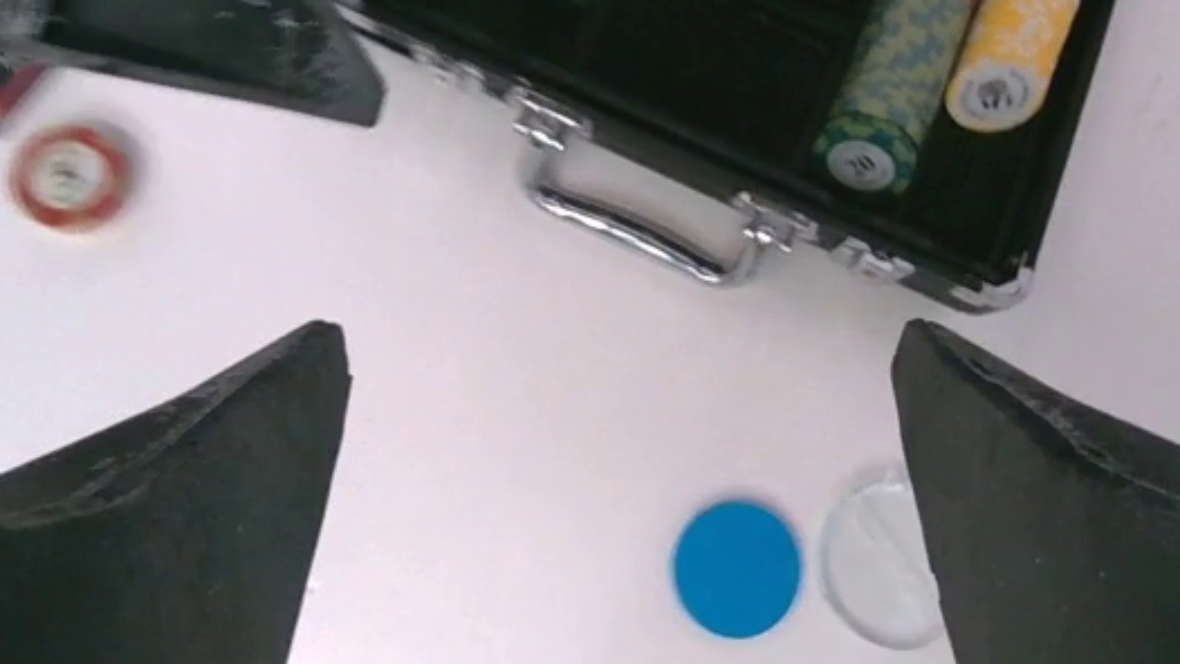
Locate the silver handle and estimate the distance from the camera (inches). -> [624, 216], 16 inches
How far should the jaws open to grab the blue token? Measure in inches. Roughly is fine. Tell me briefly. -> The blue token: about 2 inches.
